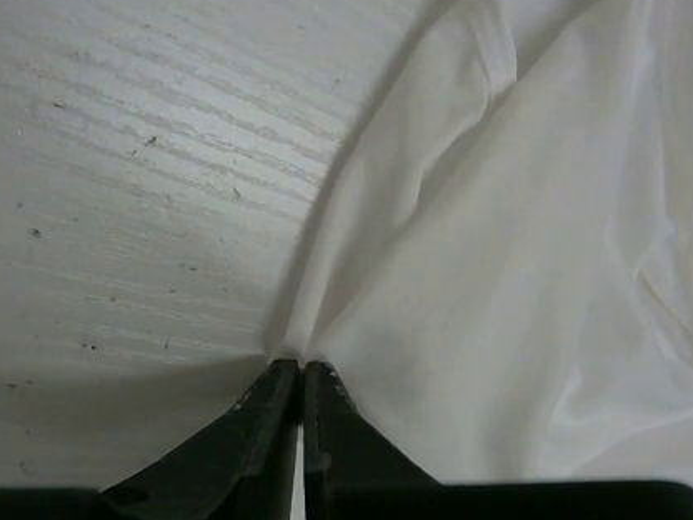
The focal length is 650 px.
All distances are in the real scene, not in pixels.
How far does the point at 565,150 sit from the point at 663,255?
0.207 ft

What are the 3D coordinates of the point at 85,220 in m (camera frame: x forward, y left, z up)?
(0.124, 0.050, 0.007)

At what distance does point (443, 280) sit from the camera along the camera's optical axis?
0.171m

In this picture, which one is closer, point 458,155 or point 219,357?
point 219,357

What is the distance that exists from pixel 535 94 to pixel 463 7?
3.1 cm

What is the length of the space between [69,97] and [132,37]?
1.7 cm

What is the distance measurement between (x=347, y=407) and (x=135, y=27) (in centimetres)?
8.2

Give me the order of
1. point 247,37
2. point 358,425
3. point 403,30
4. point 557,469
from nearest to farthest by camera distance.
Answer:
point 358,425 → point 247,37 → point 403,30 → point 557,469

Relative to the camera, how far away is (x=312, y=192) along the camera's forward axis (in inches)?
5.91

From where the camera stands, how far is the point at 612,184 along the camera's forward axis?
200 millimetres

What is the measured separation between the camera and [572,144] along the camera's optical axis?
0.616 feet

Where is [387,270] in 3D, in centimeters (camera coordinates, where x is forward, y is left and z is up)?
(16.1, -1.0, -0.3)

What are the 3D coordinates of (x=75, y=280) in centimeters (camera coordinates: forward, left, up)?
(12.4, 5.3, -0.4)

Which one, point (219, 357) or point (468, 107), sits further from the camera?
point (468, 107)

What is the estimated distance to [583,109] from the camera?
187 mm

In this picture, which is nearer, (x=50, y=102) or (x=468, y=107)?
(x=50, y=102)

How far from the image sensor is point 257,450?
0.089m

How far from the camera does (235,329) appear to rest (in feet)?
0.470

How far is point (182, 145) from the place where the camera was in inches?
5.22

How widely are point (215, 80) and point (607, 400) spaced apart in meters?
0.163

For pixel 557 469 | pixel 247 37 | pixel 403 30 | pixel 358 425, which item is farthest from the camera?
pixel 557 469

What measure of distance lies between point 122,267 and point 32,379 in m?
0.028

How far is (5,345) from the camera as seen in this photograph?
11.8cm
